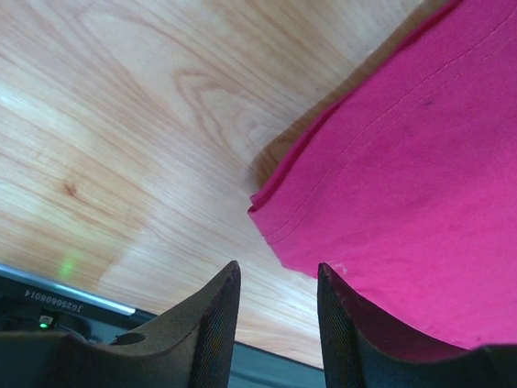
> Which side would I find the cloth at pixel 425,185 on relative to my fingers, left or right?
right
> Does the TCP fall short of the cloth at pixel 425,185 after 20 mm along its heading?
yes
